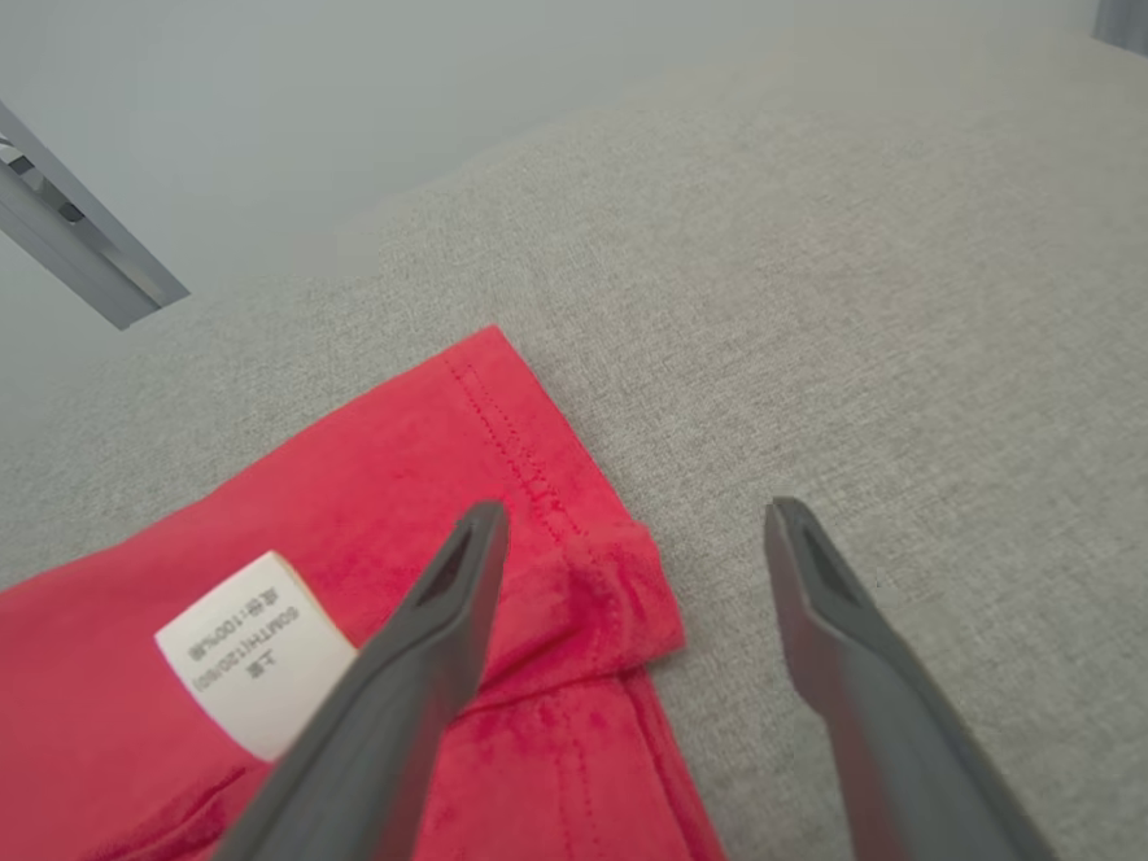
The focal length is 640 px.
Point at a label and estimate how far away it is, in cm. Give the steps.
Location: (252, 650)
Edges: (202, 707), (325, 609)
Apparent size = √((325 - 202)² + (707 - 609)²) = 157 px
True size ≈ 2.5 cm
Depth = focal length × true size / apparent size = 640 × 2.5 / 157 = 10.2 cm
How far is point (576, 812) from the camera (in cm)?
10.7
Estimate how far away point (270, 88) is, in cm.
48.4
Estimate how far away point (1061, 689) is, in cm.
10.7
